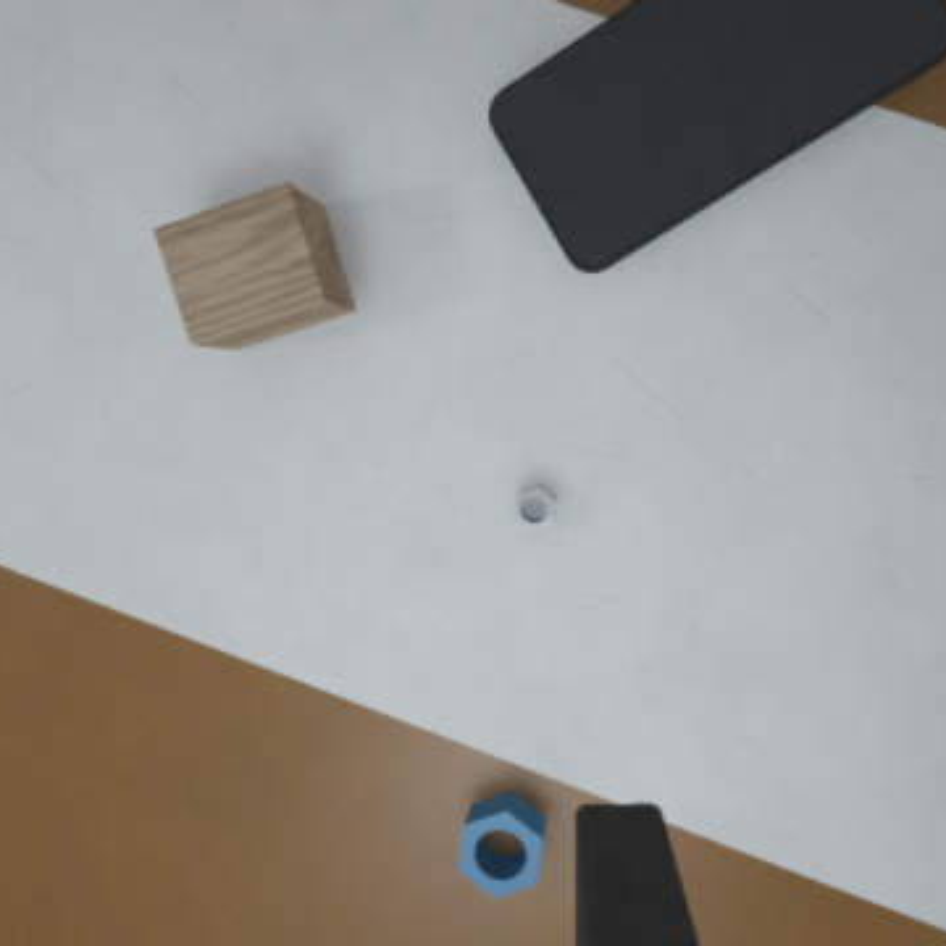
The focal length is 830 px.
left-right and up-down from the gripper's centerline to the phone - right by 0.095 meters and up by 0.151 meters
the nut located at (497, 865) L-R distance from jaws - right by 0.022 meters
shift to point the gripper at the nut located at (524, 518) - right by 0.033 meters and up by 0.000 meters
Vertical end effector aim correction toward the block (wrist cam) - up
